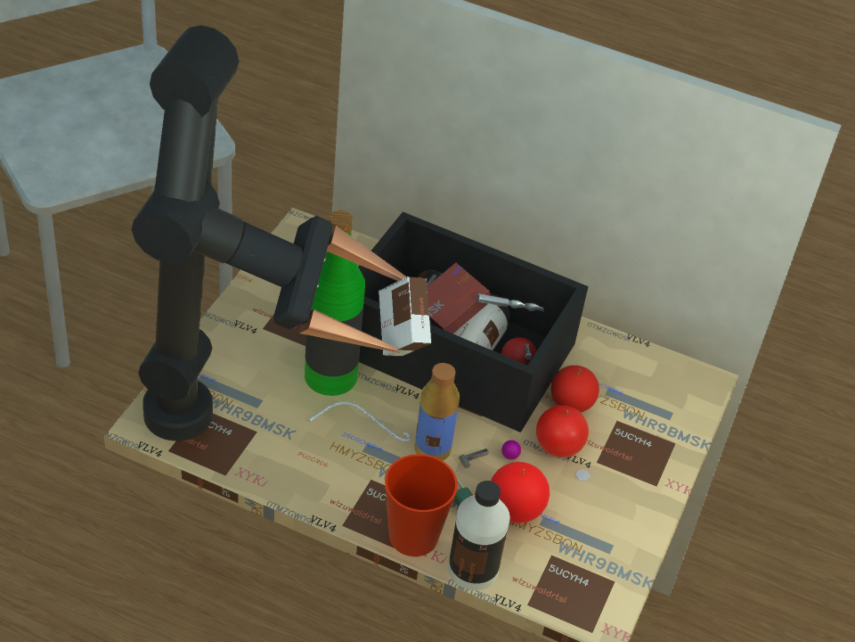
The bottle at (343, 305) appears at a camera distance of 6 feet.
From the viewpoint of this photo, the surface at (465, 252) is 7 feet away.
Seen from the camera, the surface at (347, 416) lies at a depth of 7 feet.
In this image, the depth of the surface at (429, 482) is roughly 6 feet.
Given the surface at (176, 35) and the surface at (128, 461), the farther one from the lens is the surface at (176, 35).
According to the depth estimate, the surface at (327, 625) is 9 feet from the camera.
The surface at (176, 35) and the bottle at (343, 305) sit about 7 feet from each other.
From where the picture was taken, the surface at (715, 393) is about 7 feet away.
